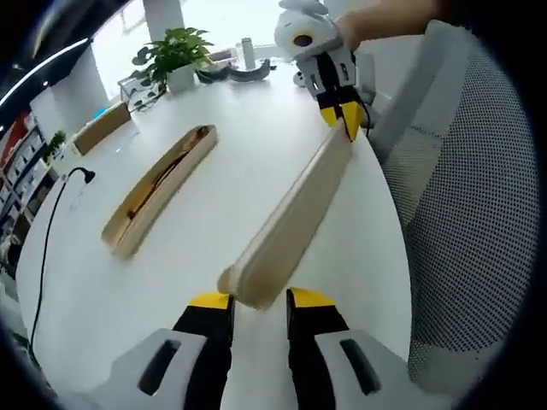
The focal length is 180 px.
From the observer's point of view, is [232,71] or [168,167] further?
[232,71]

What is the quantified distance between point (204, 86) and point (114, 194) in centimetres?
68.3

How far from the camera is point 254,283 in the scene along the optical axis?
0.302 ft

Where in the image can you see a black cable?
(48,232)

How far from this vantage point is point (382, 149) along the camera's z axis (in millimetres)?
237

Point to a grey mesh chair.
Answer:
(479, 231)

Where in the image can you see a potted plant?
(175, 58)

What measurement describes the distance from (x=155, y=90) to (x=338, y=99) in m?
0.780

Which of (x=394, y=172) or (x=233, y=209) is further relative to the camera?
(x=394, y=172)

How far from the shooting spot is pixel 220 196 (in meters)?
0.198

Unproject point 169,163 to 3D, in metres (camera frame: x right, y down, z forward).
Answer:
(-0.144, -0.063, 0.233)

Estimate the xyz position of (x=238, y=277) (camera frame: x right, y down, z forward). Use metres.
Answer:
(-0.015, 0.036, 0.085)

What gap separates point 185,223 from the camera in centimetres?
17.8

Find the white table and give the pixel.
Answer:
(248,162)

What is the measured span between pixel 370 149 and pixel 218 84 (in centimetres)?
71.5

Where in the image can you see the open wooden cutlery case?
(158,190)

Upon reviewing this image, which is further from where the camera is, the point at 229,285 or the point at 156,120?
the point at 156,120

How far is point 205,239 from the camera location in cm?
16.3

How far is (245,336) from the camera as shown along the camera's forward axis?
0.349ft

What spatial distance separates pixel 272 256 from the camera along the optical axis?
0.341ft

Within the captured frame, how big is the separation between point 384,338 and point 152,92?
94.6 cm

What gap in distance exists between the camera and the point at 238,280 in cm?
8.5
